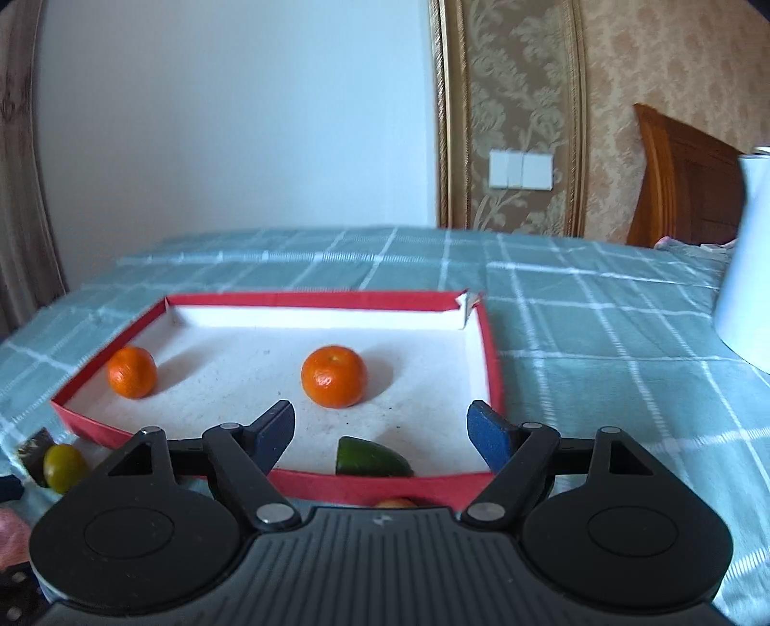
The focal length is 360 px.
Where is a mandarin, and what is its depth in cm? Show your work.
Pixel: (335, 377)
Edges: (301, 377), (367, 377)
Size in pixels = 367 - 301 = 66 px
True size ≈ 4.3 cm
Depth = focal length × true size / size in pixels = 360 × 4.3 / 66 = 23.5 cm
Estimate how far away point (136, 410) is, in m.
0.227
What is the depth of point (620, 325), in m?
0.312
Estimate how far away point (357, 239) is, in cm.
58.0
